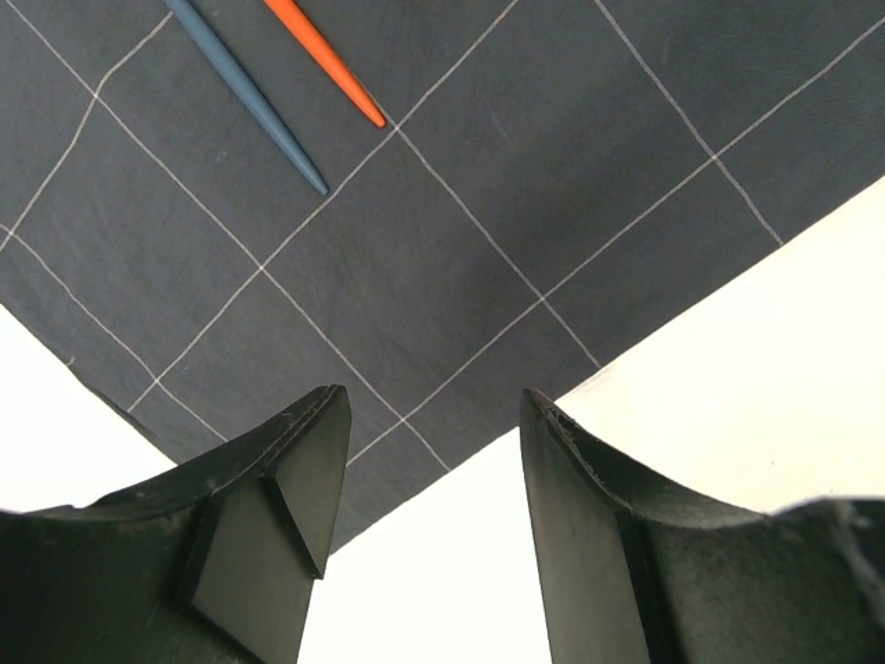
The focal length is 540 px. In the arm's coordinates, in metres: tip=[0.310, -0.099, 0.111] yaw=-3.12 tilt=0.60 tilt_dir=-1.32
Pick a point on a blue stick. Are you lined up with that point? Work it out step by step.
Blue stick: pixel (198, 28)
Spot straight below the gripper: (474, 309)
Error right in the picture ≈ -0.114 m
Error up in the picture ≈ 0.114 m
Picture right, in the arm's axes = (cos(yaw), sin(yaw)) = (cos(-3.12), sin(-3.12)) = (-1.000, -0.022)
Picture up, in the arm's axes = (-sin(yaw), cos(yaw)) = (0.022, -1.000)
Move = error right × picture right + error up × picture up = -0.114 × (-1.000, -0.022) + 0.114 × (0.022, -1.000) = (0.117, -0.111) m
Goal = tip + move = (0.310, -0.099) + (0.117, -0.111) = (0.427, -0.210) m
Distance to move = √(0.117² + (-0.111)²) = 0.161 m
Lined up (within 0.02 m)? 0.161 ≥ 0.02, so no
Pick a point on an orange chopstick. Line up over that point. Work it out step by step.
Orange chopstick: pixel (374, 114)
Spot straight below the gripper: (474, 309)
Error right in the picture ≈ -0.042 m
Error up in the picture ≈ 0.081 m
Picture right, in the arm's axes = (cos(yaw), sin(yaw)) = (cos(-3.12), sin(-3.12)) = (-1.000, -0.022)
Picture up, in the arm's axes = (-sin(yaw), cos(yaw)) = (0.022, -1.000)
Move = error right × picture right + error up × picture up = -0.042 × (-1.000, -0.022) + 0.081 × (0.022, -1.000) = (0.044, -0.080) m
Goal = tip + move = (0.310, -0.099) + (0.044, -0.080) = (0.354, -0.179) m
Distance to move = √(0.044² + (-0.080)²) = 0.091 m
Lined up to begin with (within 0.02 m)? 0.091 ≥ 0.02, so no
